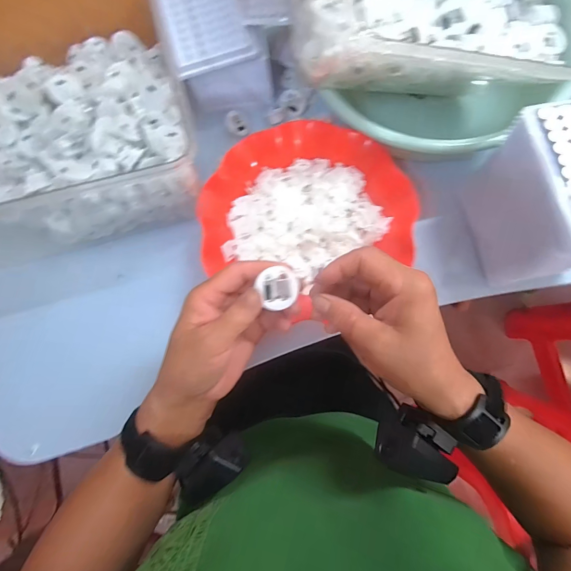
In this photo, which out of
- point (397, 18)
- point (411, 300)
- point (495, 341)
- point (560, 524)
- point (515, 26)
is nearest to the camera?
point (411, 300)

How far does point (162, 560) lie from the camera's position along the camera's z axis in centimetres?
23.2

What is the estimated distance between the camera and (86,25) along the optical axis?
527mm

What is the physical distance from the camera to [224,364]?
26.3cm

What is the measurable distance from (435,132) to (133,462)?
0.51 meters

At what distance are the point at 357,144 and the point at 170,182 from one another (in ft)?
0.67

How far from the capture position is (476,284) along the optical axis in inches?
15.01

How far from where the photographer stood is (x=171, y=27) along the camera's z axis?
0.38 meters

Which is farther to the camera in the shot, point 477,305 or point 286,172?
point 477,305

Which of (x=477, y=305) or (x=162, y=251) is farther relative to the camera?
(x=477, y=305)

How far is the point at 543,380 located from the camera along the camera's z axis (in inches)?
35.60

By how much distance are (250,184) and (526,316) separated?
0.98 metres

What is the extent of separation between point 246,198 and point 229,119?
13.0 centimetres

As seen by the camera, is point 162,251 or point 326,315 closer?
point 326,315

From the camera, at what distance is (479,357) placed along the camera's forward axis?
109.6 centimetres

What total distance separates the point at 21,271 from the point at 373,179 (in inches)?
17.00

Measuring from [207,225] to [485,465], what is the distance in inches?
12.75

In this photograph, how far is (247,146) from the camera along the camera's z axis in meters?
0.38

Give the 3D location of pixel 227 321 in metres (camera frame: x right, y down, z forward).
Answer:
(-0.042, 0.026, 0.252)

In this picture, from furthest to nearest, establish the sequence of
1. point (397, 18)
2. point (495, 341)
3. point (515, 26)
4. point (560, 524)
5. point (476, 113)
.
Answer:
point (495, 341), point (476, 113), point (515, 26), point (397, 18), point (560, 524)

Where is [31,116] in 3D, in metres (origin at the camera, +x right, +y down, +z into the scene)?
(-0.278, -0.188, 0.386)

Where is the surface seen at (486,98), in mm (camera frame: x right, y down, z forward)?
(257, -239, 403)

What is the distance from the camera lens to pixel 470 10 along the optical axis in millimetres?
310
